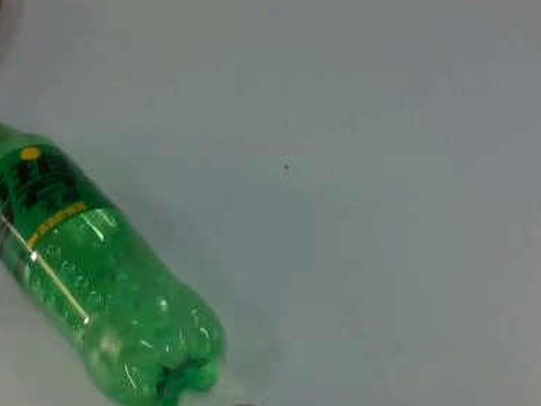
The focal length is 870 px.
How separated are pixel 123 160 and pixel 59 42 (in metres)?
0.13

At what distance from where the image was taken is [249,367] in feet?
1.45

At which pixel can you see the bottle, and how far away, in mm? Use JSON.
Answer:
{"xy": [81, 274], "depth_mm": 423}

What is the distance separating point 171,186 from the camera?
0.52 meters

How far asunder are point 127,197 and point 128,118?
6.8cm

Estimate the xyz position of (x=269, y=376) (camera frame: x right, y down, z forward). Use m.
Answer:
(0.000, 0.087, 0.438)

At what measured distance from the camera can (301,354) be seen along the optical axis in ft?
1.46

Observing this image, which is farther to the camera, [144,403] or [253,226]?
[253,226]

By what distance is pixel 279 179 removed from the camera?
526 millimetres

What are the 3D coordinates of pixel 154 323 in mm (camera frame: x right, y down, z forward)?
(-54, 57, 410)

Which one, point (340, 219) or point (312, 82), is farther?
point (312, 82)

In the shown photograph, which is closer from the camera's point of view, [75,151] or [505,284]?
[505,284]

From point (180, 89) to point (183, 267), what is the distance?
0.482 feet

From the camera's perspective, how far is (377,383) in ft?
1.43

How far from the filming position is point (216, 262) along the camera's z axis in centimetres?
48.5

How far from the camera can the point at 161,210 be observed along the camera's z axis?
0.51 m

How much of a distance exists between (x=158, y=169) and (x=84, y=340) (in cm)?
14.5

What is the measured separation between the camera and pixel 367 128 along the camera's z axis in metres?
0.55
